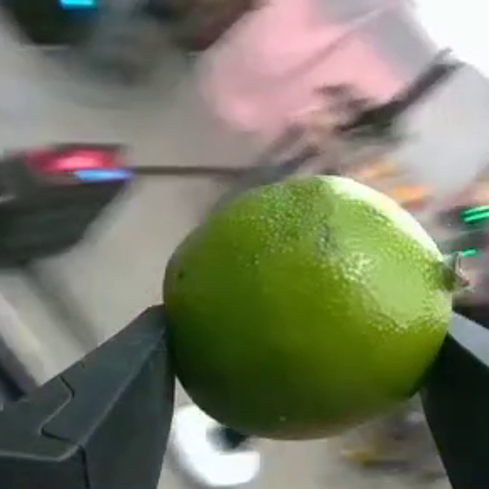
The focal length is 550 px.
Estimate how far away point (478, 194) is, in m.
2.969
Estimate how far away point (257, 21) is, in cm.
336.3
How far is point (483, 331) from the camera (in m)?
0.091
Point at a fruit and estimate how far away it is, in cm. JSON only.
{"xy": [311, 280], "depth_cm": 8.4}
